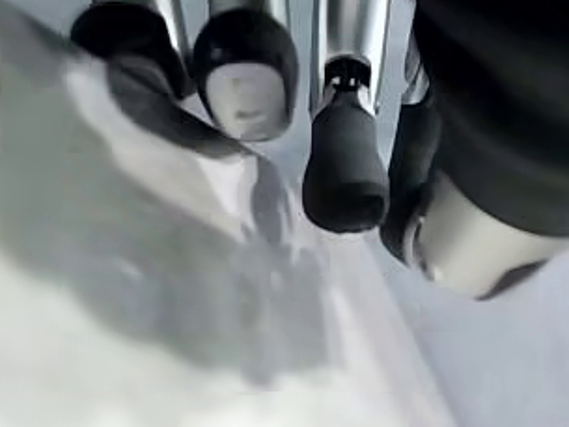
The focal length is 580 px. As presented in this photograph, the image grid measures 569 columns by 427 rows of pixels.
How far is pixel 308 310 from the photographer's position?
107 millimetres

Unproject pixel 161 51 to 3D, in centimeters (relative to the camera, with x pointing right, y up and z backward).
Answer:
(-2.5, 3.3, -11.7)

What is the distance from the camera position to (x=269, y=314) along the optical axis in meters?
0.088

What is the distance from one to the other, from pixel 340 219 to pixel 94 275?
58mm

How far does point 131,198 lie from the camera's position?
0.072 m

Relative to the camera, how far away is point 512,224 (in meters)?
0.082

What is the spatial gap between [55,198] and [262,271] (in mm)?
42

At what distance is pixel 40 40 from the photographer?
0.243 ft

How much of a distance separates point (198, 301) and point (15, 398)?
0.030 meters

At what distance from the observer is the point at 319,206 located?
0.356 feet

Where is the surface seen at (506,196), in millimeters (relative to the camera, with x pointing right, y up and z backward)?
(30, 2, -76)

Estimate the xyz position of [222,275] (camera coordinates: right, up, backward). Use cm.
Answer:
(-0.8, -0.8, -8.1)

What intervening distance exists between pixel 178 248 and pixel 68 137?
1.9 cm

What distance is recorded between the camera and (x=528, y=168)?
6.8 centimetres

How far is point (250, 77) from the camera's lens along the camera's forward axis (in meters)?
0.117

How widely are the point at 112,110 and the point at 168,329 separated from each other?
3.4 cm

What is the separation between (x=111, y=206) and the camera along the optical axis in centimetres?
6.7

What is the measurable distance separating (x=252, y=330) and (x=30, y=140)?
1.47 inches
